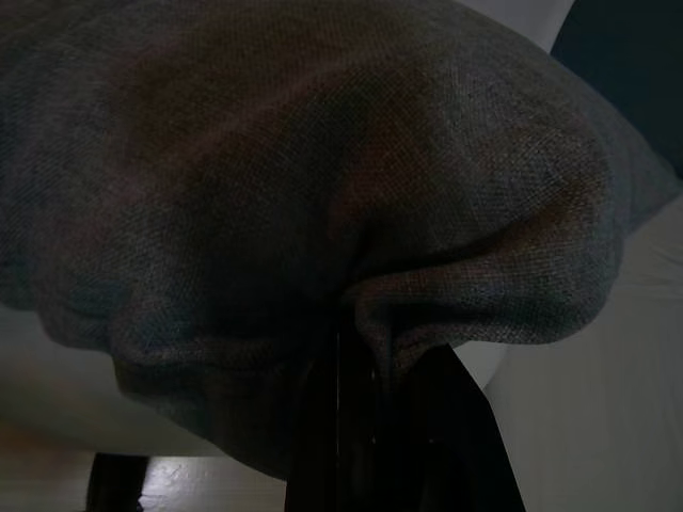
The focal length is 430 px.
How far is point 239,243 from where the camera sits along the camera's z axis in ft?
0.27

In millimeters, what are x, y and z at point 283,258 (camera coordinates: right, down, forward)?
(-11, 2, 85)

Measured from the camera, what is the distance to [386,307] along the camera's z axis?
77 millimetres

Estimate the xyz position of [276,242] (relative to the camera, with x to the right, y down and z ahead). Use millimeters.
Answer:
(-12, -2, 83)

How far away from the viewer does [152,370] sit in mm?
92

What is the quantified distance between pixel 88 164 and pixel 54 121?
1.2 centimetres

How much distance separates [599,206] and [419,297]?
0.03 meters

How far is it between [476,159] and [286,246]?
0.124 ft

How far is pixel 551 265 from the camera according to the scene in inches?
2.64

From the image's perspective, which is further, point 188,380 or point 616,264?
point 188,380

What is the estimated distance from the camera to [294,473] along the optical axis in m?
0.06

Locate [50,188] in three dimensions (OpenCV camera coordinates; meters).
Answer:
(-0.057, -0.012, 0.084)

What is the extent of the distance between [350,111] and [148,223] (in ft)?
0.13

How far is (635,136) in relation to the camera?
0.269 feet

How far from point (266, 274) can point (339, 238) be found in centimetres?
1.7

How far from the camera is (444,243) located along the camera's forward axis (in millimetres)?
75

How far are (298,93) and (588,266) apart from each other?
0.06 meters

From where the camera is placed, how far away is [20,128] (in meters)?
0.09

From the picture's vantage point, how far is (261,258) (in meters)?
0.08
